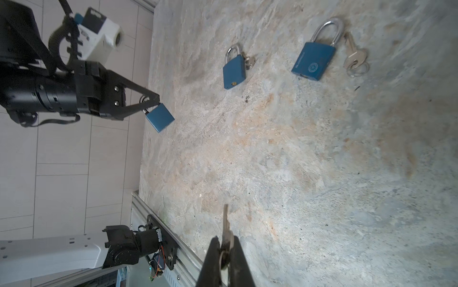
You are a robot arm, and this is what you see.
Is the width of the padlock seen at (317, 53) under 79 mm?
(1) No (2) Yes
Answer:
2
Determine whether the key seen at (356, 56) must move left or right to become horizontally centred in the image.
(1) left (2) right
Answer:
1
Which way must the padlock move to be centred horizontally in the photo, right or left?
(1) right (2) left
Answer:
2
